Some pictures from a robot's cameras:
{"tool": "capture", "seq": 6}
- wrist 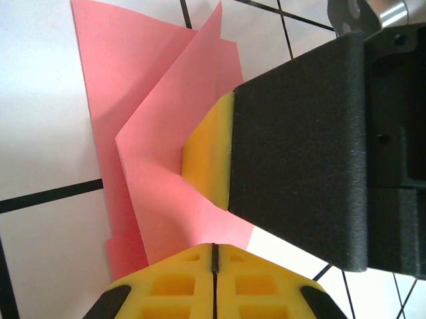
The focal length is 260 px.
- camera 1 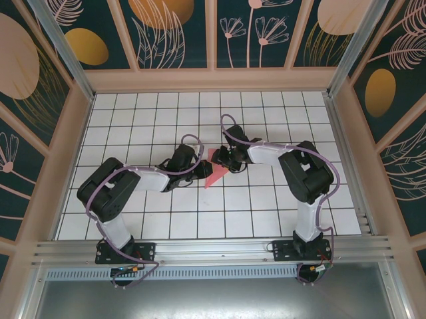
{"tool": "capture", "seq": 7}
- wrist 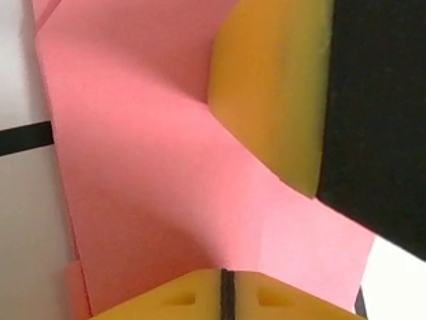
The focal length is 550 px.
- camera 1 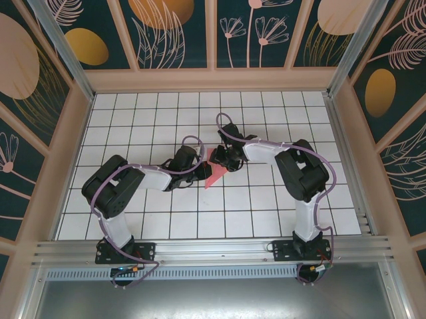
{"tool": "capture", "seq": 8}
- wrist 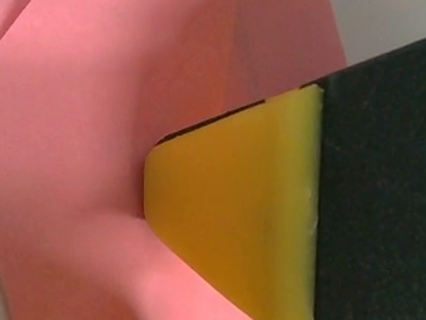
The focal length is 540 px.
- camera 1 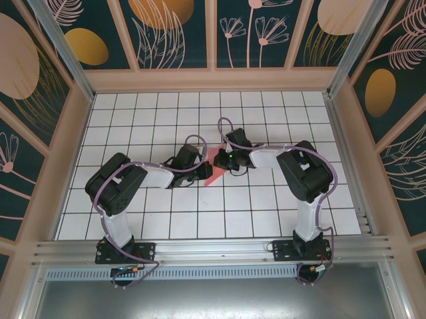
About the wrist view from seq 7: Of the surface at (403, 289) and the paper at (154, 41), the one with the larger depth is the surface at (403, 289).
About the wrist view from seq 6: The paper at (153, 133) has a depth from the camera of 12.0 cm.
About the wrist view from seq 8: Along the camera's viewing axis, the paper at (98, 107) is 9.5 cm out.
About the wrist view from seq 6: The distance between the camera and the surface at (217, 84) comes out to 15.1 cm.
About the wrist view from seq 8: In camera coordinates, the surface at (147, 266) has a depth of 9.9 cm.
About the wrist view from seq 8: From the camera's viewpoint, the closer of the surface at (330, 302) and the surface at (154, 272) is the surface at (330, 302).
